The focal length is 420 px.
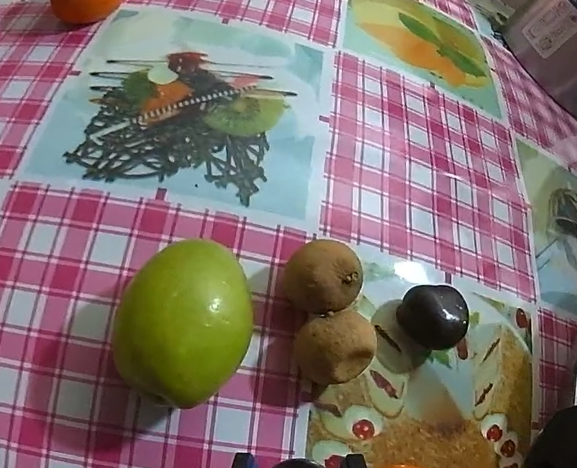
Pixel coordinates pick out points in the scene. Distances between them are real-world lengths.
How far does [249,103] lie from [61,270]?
0.107 meters

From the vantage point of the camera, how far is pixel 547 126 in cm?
27.4

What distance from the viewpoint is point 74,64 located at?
6.78 inches

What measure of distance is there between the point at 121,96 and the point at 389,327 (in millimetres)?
149

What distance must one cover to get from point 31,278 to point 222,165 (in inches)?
3.29

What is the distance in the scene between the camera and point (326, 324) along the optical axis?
0.128 m

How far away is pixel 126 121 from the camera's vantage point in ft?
0.540

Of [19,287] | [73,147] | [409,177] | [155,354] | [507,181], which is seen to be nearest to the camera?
[155,354]

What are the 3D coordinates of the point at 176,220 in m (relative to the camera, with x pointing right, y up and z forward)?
(-0.040, 0.006, 0.150)

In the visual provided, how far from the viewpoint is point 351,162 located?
188 mm

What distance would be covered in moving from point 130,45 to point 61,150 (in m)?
0.070

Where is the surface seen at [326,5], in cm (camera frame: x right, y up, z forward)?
(2.3, 14.9, 24.2)

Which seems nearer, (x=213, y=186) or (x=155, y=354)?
(x=155, y=354)

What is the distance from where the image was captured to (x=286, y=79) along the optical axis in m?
0.200

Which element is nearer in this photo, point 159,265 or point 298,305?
point 159,265

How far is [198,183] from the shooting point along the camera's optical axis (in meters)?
0.160

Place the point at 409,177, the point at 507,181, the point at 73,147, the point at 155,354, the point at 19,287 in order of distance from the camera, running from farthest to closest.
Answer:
the point at 507,181, the point at 409,177, the point at 73,147, the point at 19,287, the point at 155,354

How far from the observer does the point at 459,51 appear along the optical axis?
10.72 inches

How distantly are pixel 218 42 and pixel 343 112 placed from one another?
7.3 centimetres

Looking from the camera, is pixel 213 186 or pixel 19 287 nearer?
pixel 19 287

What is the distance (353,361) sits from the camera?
0.415 ft

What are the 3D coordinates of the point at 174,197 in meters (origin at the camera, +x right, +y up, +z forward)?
(-0.042, 0.015, 0.154)

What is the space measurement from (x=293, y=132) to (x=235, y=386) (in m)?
0.112
